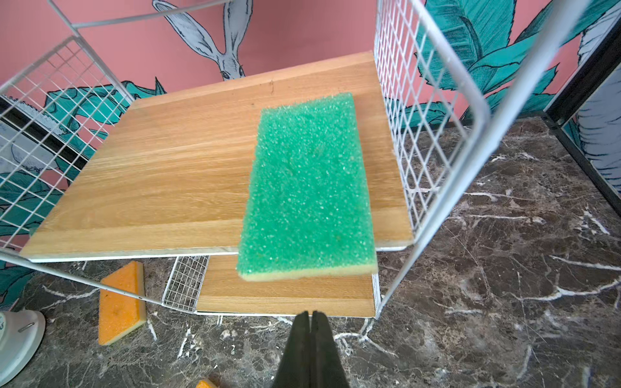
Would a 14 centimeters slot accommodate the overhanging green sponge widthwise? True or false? true
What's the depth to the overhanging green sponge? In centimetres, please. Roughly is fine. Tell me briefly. 12 centimeters or so.
